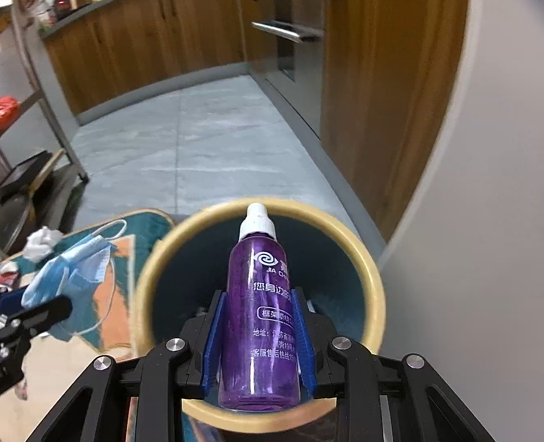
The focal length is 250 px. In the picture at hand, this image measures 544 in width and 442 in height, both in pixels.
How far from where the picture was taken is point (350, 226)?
1.991 ft

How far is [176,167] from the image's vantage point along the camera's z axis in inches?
31.77

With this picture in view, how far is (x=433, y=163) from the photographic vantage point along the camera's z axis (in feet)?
0.56

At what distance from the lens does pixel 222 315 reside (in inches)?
3.97

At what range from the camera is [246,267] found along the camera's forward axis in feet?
0.38

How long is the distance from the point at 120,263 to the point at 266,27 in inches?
32.45

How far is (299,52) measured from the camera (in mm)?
592

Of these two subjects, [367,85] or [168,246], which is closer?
[168,246]

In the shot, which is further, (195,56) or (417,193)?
(195,56)

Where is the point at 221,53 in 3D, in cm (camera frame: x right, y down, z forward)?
(-29.4, -104.6, 126.7)

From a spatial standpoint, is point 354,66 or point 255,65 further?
point 255,65

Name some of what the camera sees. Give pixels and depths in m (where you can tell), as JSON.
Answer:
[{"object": "mask", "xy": [70, 268], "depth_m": 0.127}, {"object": "white cap", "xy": [257, 222], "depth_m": 0.144}, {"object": "metal rack", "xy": [29, 65]}]

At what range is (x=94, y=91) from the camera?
113.4 cm

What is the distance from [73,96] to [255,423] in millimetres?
1876

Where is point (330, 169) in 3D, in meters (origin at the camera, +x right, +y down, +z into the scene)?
(0.162, -0.143, 0.668)

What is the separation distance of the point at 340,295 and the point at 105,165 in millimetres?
1043

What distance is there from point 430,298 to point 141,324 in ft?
0.95

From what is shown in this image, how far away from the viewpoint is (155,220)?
0.35 metres
